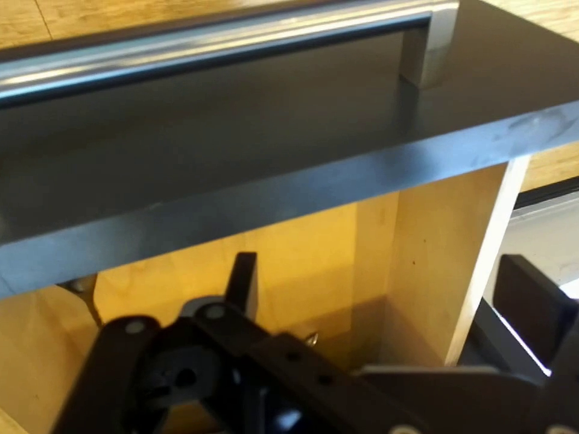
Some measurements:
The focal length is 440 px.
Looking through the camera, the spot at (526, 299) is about 14 cm away.
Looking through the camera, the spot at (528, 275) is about 14 cm away.
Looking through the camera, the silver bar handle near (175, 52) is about 13 cm away.
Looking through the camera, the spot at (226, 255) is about 33 cm away.
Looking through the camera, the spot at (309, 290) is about 38 cm away.
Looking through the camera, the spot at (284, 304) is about 38 cm away.
